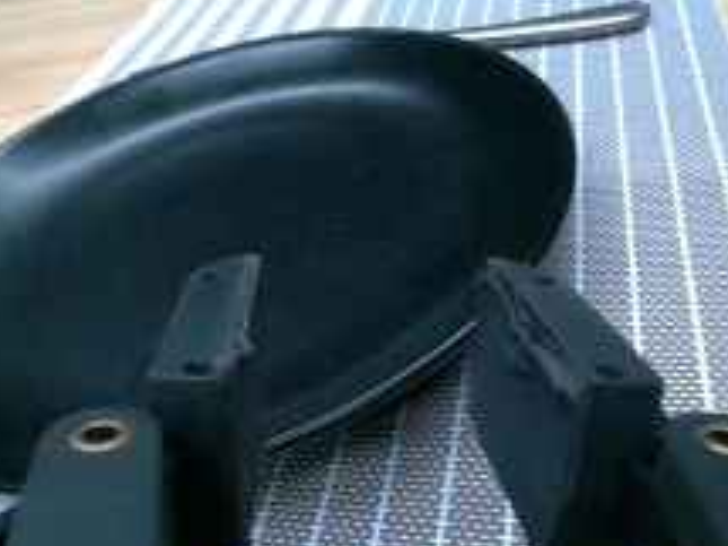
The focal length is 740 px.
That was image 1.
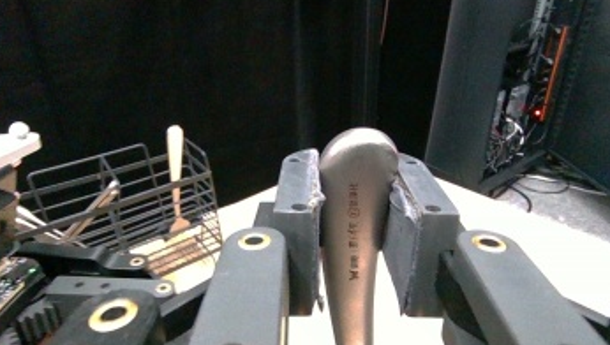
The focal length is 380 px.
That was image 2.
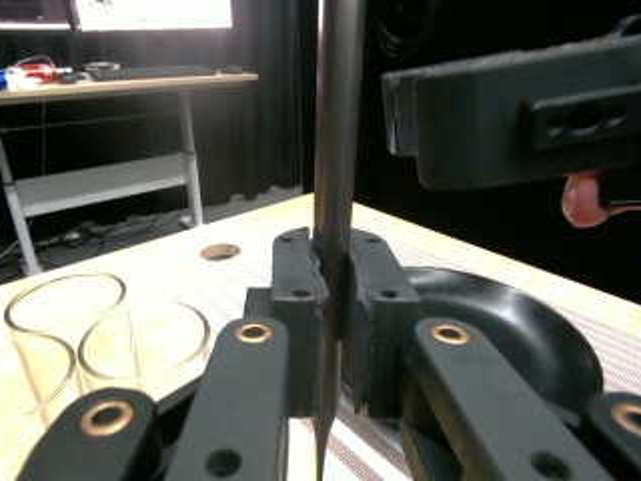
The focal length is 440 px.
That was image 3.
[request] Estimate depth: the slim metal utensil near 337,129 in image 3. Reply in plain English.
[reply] Depth: 0.089 metres.
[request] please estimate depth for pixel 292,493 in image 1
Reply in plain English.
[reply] I'd say 0.159 metres.
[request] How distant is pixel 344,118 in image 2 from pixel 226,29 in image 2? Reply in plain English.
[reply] Straight line: 0.633 metres.
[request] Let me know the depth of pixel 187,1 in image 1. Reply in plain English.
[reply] It's roughly 0.456 metres from the lens.
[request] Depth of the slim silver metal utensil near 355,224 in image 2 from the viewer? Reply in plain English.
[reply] Roughly 0.094 metres.
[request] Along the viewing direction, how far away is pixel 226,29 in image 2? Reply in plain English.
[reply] 1.181 metres or so.
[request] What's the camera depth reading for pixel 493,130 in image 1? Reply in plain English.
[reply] About 0.224 metres.
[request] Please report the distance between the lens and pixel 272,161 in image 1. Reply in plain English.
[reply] 0.257 metres from the camera.
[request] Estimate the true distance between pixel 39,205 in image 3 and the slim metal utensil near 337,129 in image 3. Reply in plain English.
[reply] ~1.877 metres
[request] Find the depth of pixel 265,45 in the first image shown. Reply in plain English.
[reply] 0.290 metres or so.
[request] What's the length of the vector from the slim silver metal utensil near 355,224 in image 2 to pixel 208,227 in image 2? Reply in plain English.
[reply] The distance is about 0.453 metres.
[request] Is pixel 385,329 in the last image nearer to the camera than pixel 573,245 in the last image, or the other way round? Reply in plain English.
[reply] Pretty sure it's pixel 385,329 in the last image.
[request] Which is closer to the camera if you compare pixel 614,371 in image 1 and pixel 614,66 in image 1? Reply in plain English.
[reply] Pixel 614,371 in image 1, it seems.
